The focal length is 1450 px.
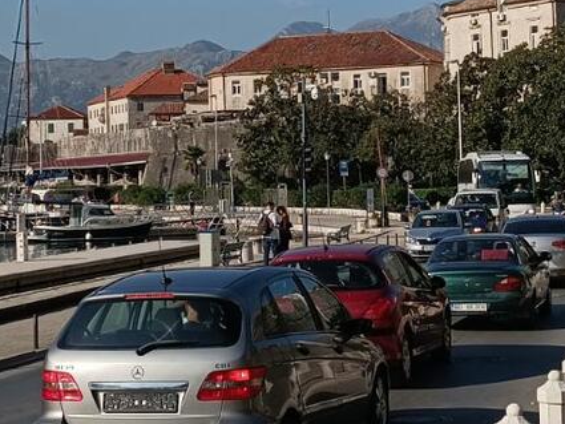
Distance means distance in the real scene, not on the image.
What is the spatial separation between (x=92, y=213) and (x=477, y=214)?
38807mm

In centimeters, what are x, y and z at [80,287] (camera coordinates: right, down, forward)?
(-441, 165, 3153)

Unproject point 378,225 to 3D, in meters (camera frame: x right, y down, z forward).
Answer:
(4.46, 0.61, 67.84)

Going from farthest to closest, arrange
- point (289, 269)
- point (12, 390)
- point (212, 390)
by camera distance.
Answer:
1. point (12, 390)
2. point (289, 269)
3. point (212, 390)

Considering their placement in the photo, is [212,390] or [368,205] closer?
[212,390]

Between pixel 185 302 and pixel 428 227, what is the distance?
3024cm

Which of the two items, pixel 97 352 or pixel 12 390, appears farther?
pixel 12 390

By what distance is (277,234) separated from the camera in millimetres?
37801

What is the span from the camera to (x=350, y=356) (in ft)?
38.9

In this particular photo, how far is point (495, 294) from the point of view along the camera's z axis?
71.6 ft

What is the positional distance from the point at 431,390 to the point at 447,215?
24976 millimetres

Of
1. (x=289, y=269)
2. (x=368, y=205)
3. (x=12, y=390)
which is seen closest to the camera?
(x=289, y=269)

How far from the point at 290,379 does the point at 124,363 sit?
4.10 feet

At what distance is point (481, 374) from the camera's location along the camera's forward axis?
681 inches

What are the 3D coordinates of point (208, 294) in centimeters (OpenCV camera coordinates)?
(-52, 57, 1010)

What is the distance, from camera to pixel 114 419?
9.67 metres

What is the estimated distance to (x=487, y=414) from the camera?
46.4 feet

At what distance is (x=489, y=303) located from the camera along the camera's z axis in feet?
71.7

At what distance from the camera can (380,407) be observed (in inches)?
499

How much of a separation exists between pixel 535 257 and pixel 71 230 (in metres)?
53.0

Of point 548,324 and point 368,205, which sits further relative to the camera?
point 368,205

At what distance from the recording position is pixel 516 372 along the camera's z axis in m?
17.3

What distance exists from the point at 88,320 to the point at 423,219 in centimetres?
3116
